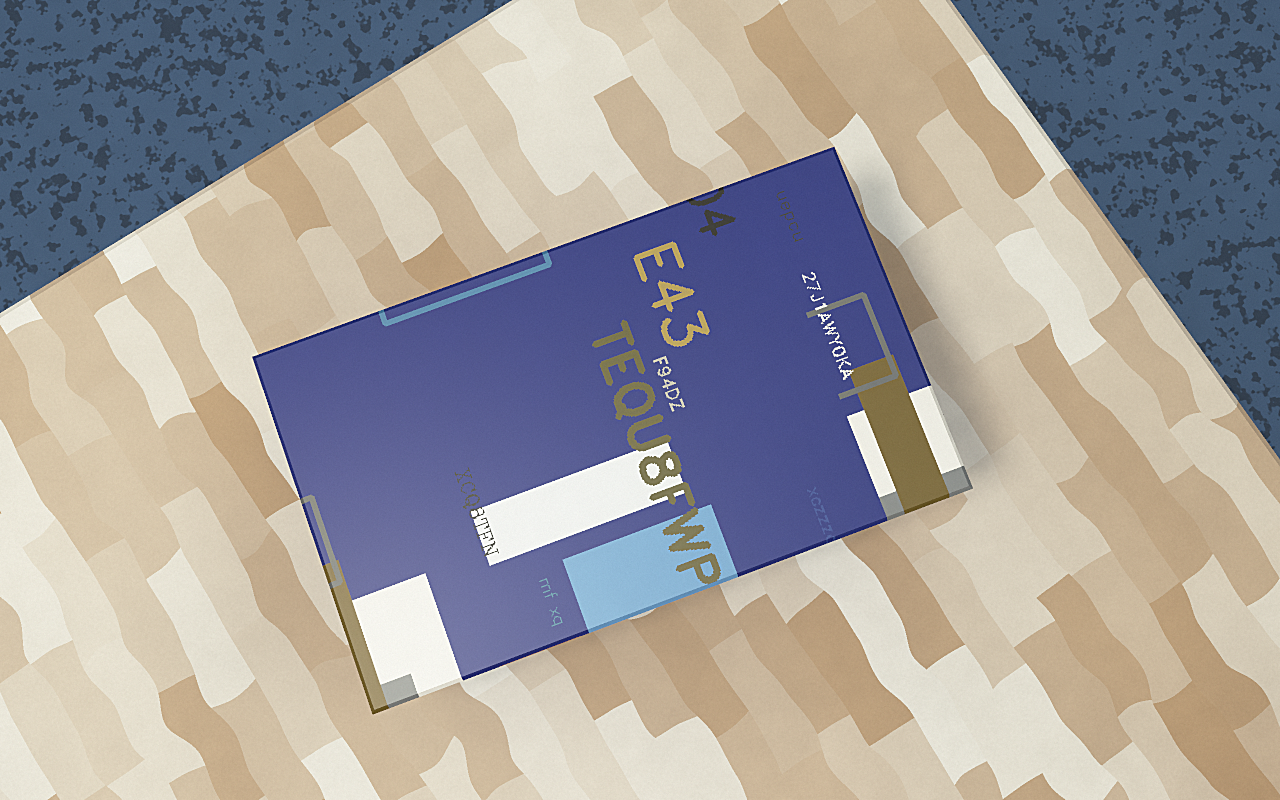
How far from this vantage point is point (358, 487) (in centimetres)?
26.5

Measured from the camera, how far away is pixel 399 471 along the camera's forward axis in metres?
0.266

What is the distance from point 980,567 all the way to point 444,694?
0.134 meters

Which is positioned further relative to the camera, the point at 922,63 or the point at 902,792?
the point at 922,63

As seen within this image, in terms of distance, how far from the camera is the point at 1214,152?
3.964 feet

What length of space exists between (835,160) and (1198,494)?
5.22 inches

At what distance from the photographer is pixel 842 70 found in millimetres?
343

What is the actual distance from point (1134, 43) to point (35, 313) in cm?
111.9

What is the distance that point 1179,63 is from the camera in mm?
1220

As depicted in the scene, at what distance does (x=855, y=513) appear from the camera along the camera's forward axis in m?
0.265

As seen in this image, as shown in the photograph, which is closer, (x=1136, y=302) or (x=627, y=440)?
(x=627, y=440)

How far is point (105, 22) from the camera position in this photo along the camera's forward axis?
1224 millimetres

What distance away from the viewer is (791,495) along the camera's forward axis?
0.265 m

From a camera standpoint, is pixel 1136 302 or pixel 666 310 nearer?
pixel 666 310

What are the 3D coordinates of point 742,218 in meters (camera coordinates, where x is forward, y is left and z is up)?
(0.273, -0.021, 0.037)

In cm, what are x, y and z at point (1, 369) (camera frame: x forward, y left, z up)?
(33.2, 15.9, 0.8)

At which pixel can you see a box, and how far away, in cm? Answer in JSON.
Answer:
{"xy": [607, 428], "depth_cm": 26.7}

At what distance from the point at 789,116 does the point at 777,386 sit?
102mm
